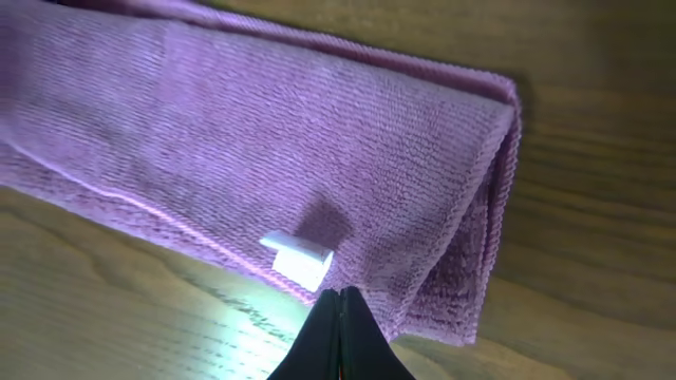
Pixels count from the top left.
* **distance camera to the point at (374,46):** 14.5cm
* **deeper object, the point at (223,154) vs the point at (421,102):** the point at (223,154)
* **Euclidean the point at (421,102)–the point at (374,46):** 3.8cm
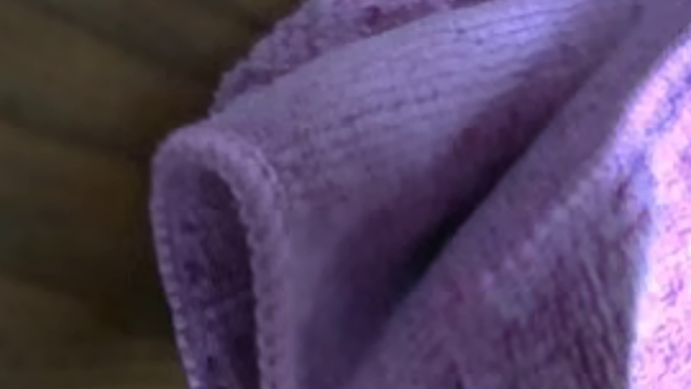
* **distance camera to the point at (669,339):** 13.3cm
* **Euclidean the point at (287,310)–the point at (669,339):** 7.0cm
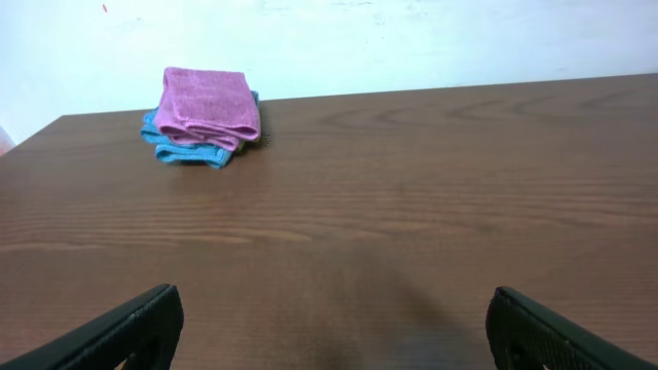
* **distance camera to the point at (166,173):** 44.4cm
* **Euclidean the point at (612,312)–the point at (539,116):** 32.3cm
